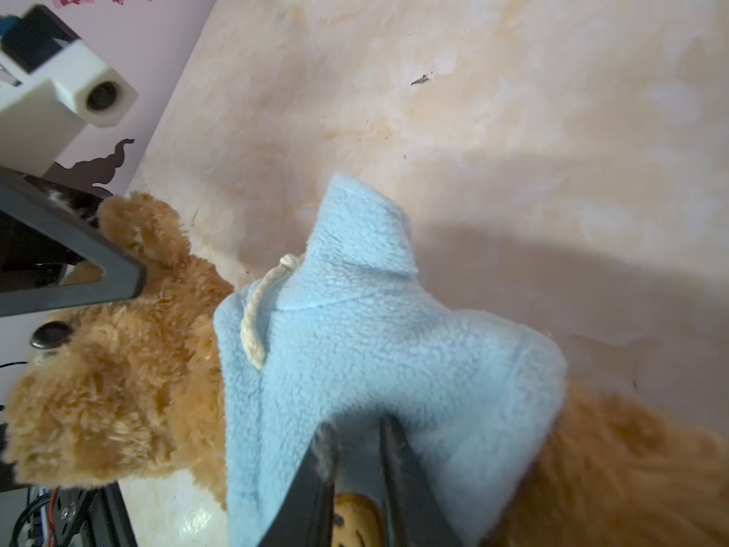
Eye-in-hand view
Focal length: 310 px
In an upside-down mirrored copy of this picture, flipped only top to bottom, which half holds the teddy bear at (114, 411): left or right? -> left
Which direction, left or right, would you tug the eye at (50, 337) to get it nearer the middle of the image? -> right
